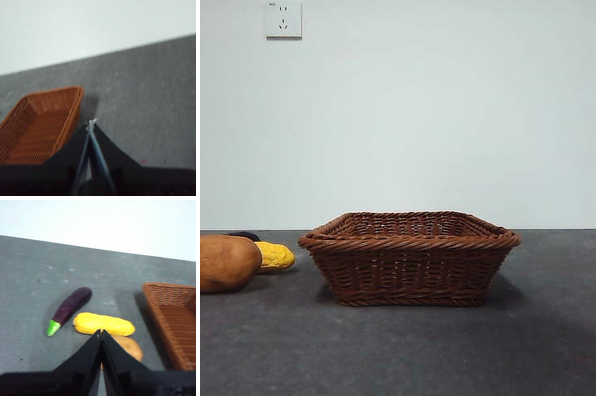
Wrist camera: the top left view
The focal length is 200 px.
For alignment with the basket at x=31, y=130, is a rightward move of the end effector required? Write 1 for yes and 0 for no.
0
Using the camera on my hand, how far up or down is the basket at x=31, y=130 from where I point?
Down: 21.1 cm
how far forward must the claw go to be level with the basket at x=31, y=130
Approx. 32.3 cm
